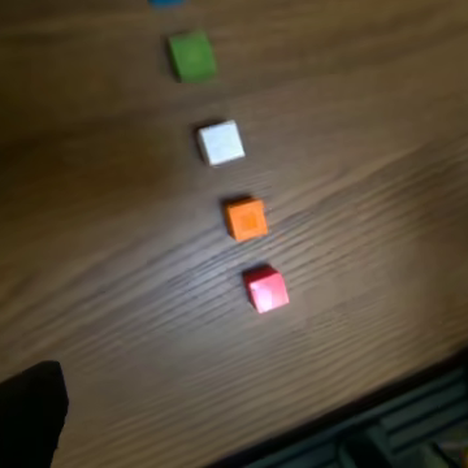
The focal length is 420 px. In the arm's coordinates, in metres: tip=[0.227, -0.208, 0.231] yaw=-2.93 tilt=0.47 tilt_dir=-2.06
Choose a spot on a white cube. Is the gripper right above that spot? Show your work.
White cube: pixel (221, 144)
Spot straight below the gripper: (185, 247)
Offset right in the picture ≈ 0.026 m
Offset up in the picture ≈ 0.078 m
Picture right, in the arm's axes = (cos(yaw), sin(yaw)) = (cos(-2.93), sin(-2.93)) = (-0.978, -0.210)
Picture up, in the arm's axes = (-sin(yaw), cos(yaw)) = (0.210, -0.978)
Move = offset right × picture right + offset up × picture up = 0.026 × (-0.978, -0.210) + 0.078 × (0.210, -0.978) = (-0.009, -0.082) m
Target = tip + move = (0.227, -0.208) + (-0.009, -0.082) = (0.218, -0.290) m
Length of the move = √((-0.009)² + (-0.082)²) = 0.082 m
Lined up (within 0.02 m)? 0.082 ≥ 0.02, so no
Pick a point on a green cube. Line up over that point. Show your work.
Green cube: pixel (195, 64)
Spot straight below the gripper: (185, 247)
Offset right in the picture ≈ 0.007 m
Offset up in the picture ≈ 0.132 m
Picture right, in the arm's axes = (cos(yaw), sin(yaw)) = (cos(-2.93), sin(-2.93)) = (-0.978, -0.210)
Picture up, in the arm's axes = (-sin(yaw), cos(yaw)) = (0.210, -0.978)
Move = offset right × picture right + offset up × picture up = 0.007 × (-0.978, -0.210) + 0.132 × (0.210, -0.978) = (0.021, -0.131) m
Target = tip + move = (0.227, -0.208) + (0.021, -0.131) = (0.248, -0.339) m
Length of the move = √(0.021² + (-0.131)²) = 0.133 m
Already lined up (within 0.02 m)? 0.133 ≥ 0.02, so no
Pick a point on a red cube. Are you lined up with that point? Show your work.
Red cube: pixel (264, 278)
Spot straight below the gripper: (185, 247)
Offset right in the picture ≈ 0.058 m
Offset up in the picture ≈ -0.022 m
Picture right, in the arm's axes = (cos(yaw), sin(yaw)) = (cos(-2.93), sin(-2.93)) = (-0.978, -0.210)
Picture up, in the arm's axes = (-sin(yaw), cos(yaw)) = (0.210, -0.978)
Move = offset right × picture right + offset up × picture up = 0.058 × (-0.978, -0.210) + (-0.022) × (0.210, -0.978) = (-0.061, 0.009) m
Target = tip + move = (0.227, -0.208) + (-0.061, 0.009) = (0.166, -0.199) m
Length of the move = √((-0.061)² + 0.009²) = 0.062 m
Lined up (within 0.02 m)? 0.062 ≥ 0.02, so no
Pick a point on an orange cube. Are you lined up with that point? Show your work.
Orange cube: pixel (243, 212)
Spot straight below the gripper: (185, 247)
Offset right in the picture ≈ 0.041 m
Offset up in the picture ≈ 0.029 m
Picture right, in the arm's axes = (cos(yaw), sin(yaw)) = (cos(-2.93), sin(-2.93)) = (-0.978, -0.210)
Picture up, in the arm's axes = (-sin(yaw), cos(yaw)) = (0.210, -0.978)
Move = offset right × picture right + offset up × picture up = 0.041 × (-0.978, -0.210) + 0.029 × (0.210, -0.978) = (-0.034, -0.037) m
Target = tip + move = (0.227, -0.208) + (-0.034, -0.037) = (0.193, -0.245) m
Length of the move = √((-0.034)² + (-0.037)²) = 0.050 m
Lined up (within 0.02 m)? 0.050 ≥ 0.02, so no
